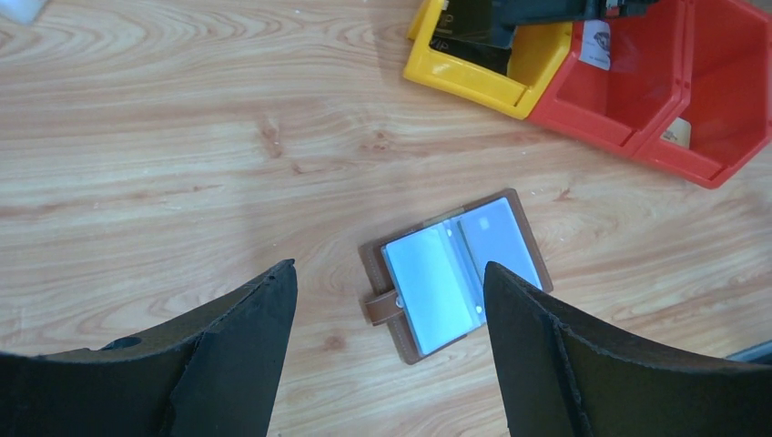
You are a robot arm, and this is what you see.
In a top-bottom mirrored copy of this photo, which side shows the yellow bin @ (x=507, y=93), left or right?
right
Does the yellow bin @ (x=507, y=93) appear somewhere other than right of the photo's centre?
no
